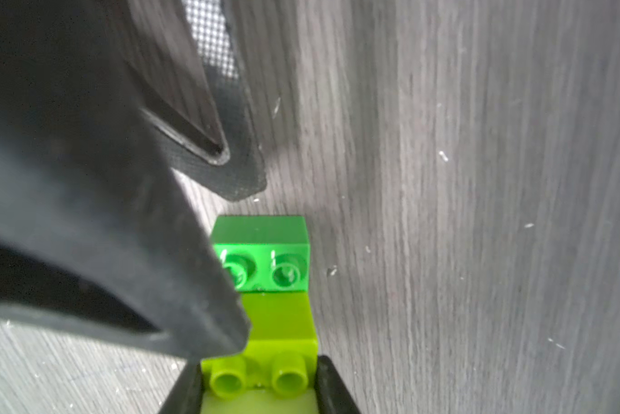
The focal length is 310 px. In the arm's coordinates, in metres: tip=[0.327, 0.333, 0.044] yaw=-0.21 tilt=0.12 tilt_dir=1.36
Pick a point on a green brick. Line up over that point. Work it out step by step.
Green brick: pixel (260, 246)
Where the gripper would land: (273, 370)
Gap right in the image ≈ -0.004 m
Gap up in the image ≈ 0.035 m
Image right, in the arm's axes = (cos(yaw), sin(yaw)) = (cos(-0.21), sin(-0.21)) = (0.978, -0.208)
Image up, in the arm's axes = (-sin(yaw), cos(yaw)) = (0.208, 0.978)
Move = gap right × image right + gap up × image up = -0.004 × (0.978, -0.208) + 0.035 × (0.208, 0.978) = (0.003, 0.035) m
Goal = tip + move = (0.327, 0.333) + (0.003, 0.035) = (0.330, 0.368) m
Distance to move = √(0.003² + 0.035²) = 0.035 m
Lined up before the move (within 0.02 m)? 0.035 ≥ 0.02, so no
